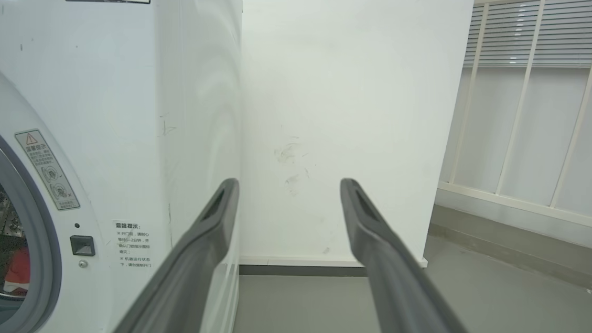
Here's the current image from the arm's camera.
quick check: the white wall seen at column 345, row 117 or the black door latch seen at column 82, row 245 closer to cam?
the black door latch
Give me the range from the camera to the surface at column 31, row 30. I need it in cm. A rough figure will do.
19cm
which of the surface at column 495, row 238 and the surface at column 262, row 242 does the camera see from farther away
the surface at column 495, row 238
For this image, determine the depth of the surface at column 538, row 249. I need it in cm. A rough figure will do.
117cm
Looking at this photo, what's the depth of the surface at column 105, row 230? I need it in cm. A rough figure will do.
23cm
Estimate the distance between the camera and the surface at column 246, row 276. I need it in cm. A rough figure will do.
96cm
